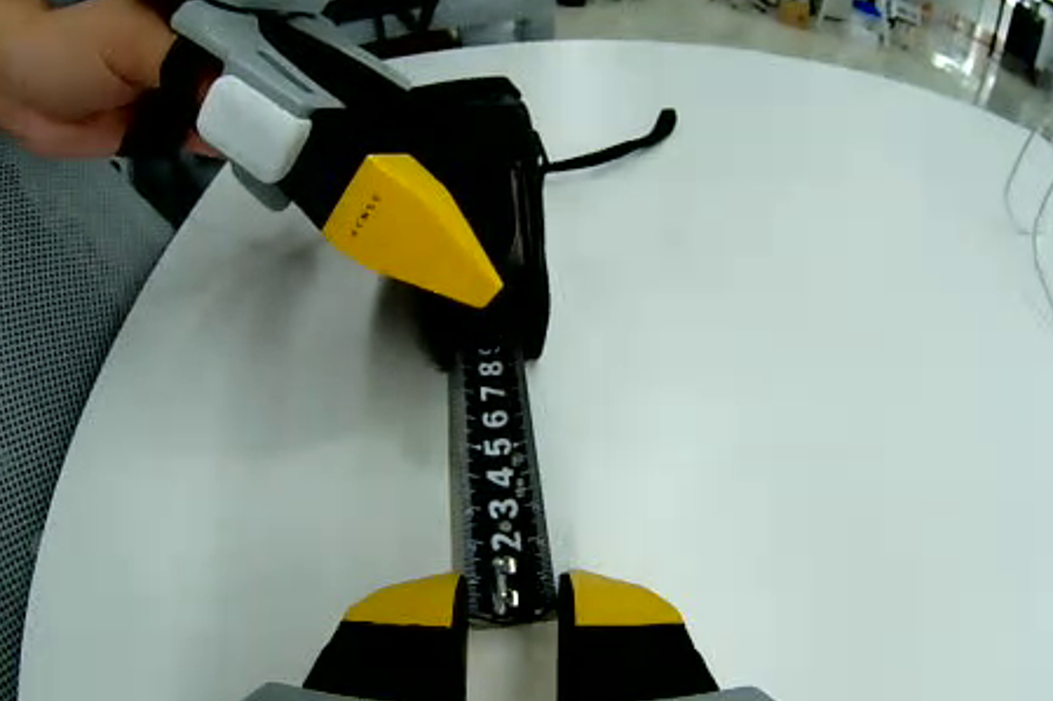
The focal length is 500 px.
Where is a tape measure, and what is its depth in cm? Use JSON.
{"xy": [500, 545], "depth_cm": 11.4}
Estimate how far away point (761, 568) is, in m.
0.13
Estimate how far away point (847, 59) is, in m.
2.43
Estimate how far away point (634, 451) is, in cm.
15.7
